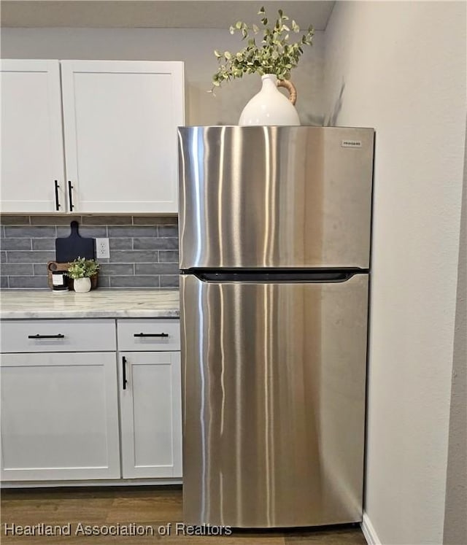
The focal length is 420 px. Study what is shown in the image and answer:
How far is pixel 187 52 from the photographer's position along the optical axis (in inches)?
92.5

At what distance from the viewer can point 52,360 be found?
1.90 m

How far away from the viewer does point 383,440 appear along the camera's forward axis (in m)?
1.54

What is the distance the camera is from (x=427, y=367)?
3.91 ft

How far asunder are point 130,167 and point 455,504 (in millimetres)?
1885

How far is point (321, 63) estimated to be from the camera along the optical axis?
2.39 meters

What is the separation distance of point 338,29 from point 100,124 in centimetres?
127

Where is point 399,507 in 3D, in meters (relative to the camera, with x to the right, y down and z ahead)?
(0.55, 0.78, 1.39)

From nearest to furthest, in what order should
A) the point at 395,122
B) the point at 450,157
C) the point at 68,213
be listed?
1. the point at 450,157
2. the point at 395,122
3. the point at 68,213

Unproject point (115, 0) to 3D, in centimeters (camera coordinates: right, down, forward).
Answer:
(-57, -132, 204)

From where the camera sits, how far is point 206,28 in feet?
7.64

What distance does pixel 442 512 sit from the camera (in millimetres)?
1124

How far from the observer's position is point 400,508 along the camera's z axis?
4.56ft

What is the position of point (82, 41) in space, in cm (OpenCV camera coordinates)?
(-84, -128, 233)

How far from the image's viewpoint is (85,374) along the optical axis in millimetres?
1911

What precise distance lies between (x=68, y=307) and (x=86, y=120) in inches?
36.5

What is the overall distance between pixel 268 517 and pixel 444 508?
2.70 feet

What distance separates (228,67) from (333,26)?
1.89 feet

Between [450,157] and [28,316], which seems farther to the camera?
[28,316]

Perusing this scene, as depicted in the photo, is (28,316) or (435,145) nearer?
(435,145)

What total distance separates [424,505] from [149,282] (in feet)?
5.74

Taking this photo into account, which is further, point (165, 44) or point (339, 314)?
point (165, 44)

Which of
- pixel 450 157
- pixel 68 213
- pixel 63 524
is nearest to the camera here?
pixel 450 157
